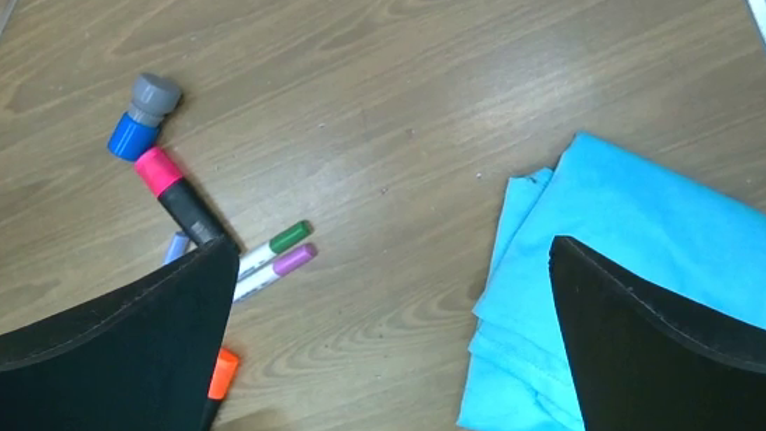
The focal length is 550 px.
Laterally, the pink cap at x=154, y=167 lies away from the gripper tips by 18.9 centimetres to the left.
The approach-axis offset between the TCP and the pink cap at x=154, y=167 is 19.6 centimetres.
